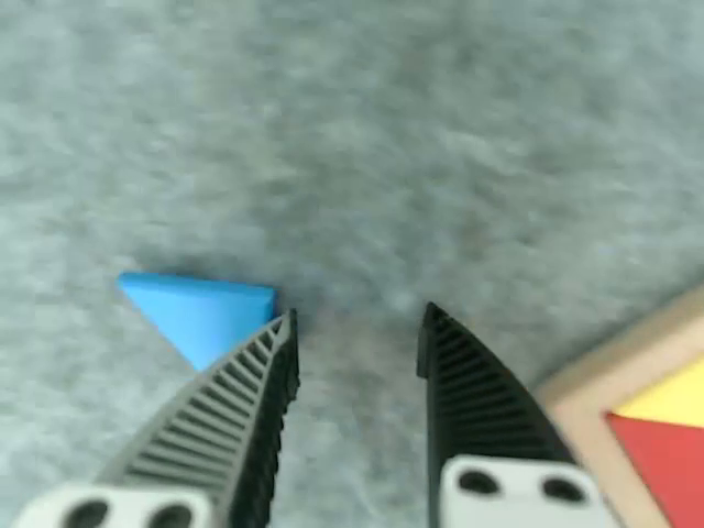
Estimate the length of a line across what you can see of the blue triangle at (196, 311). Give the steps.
Physical size ≈ 2.1 cm
Opposite edges: (190, 363), (200, 278)
Apparent size = √((200 - 190)² + (363 - 278)²) = 86 px
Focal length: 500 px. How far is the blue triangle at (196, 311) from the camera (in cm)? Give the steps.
Depth = focal length · physical size / apparent size = 500 · 2.1 / 86 = 12.2 cm
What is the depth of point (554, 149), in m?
0.11
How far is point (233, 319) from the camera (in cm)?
11.7
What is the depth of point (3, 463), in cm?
13.3
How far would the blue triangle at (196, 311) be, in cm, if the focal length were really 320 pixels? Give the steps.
Depth = focal length · physical size / apparent size = 320 · 2.1 / 86 = 7.8 cm
